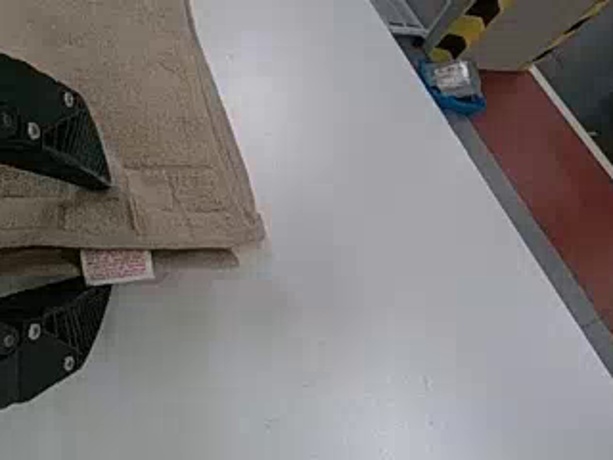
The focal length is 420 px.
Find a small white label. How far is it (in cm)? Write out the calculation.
Location: (112, 267)
Edge pixels: (117, 250), (117, 282)
Apparent span = 282 - 250 = 32 px
Real span ≈ 1.6 cm
Distance = focal length × real span / apparent span = 420 × 1.6 / 32 = 21.0 cm
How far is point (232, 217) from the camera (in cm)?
23.7
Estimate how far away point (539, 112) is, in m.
2.286
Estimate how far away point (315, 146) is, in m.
0.301
